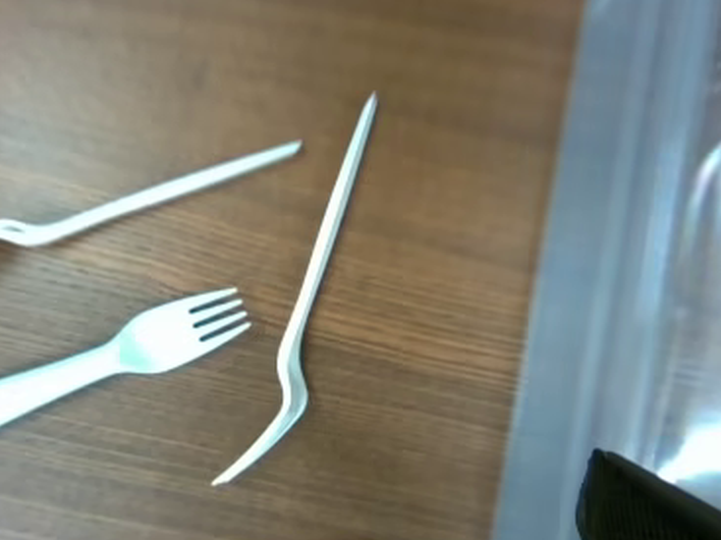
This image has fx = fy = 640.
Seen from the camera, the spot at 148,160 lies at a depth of 0.260 m.
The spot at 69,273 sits 0.254 m from the camera.
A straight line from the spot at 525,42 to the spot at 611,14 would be 0.039 m long.
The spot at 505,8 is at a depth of 0.281 m.
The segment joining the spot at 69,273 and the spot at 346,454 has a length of 0.137 m.
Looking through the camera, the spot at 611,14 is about 0.285 m away.
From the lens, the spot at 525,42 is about 0.281 m away.
